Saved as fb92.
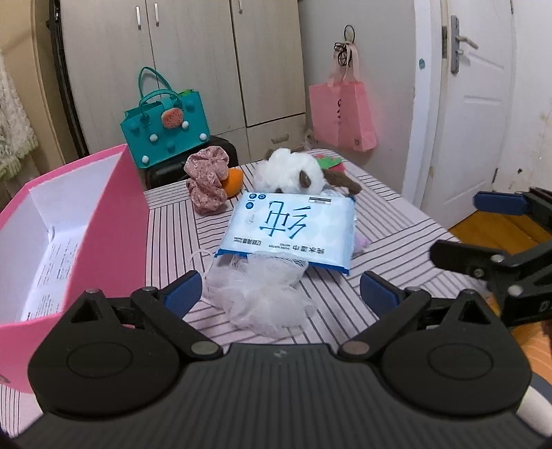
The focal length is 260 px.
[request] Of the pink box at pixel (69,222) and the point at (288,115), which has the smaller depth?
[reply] pink box at pixel (69,222)
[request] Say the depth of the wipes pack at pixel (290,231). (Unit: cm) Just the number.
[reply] 23.3
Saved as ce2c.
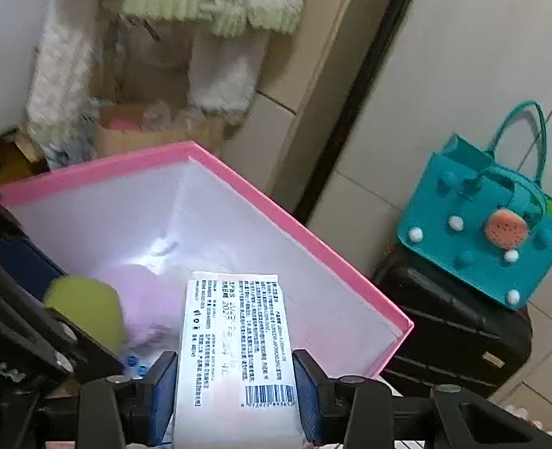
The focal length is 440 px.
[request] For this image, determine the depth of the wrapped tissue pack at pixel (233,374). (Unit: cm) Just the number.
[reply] 13.0
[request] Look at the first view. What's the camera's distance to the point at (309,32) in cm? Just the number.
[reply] 102.4
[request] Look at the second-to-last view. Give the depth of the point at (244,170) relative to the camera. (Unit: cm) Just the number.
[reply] 44.9
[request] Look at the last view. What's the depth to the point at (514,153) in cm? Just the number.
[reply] 81.4
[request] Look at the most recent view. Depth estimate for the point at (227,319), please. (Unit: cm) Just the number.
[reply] 15.0
